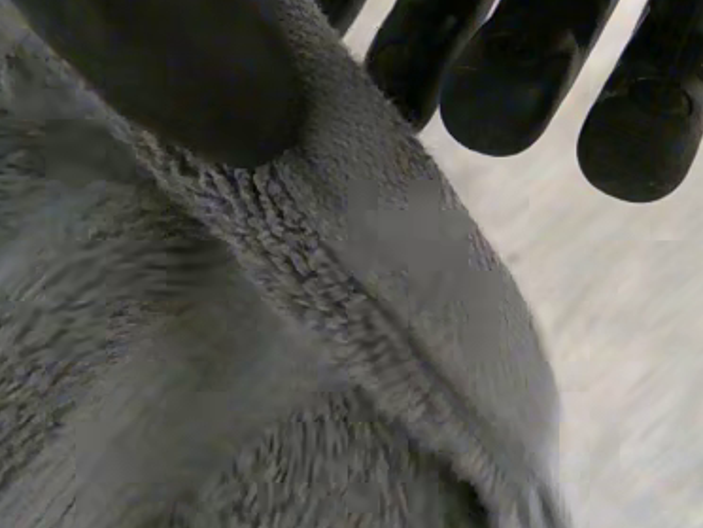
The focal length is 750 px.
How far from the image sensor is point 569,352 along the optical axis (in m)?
0.518

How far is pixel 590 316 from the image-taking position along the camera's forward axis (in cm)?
51.5

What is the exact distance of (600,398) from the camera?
0.509m

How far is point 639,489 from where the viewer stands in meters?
0.496

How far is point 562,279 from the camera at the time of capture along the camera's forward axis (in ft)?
1.717

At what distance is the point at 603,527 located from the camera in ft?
1.641

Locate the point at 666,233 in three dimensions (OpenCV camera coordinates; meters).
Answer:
(0.215, -0.020, 0.494)

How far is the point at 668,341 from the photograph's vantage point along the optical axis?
49.6 cm

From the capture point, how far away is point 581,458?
1.669 feet

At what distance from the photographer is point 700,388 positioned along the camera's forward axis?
0.489 m
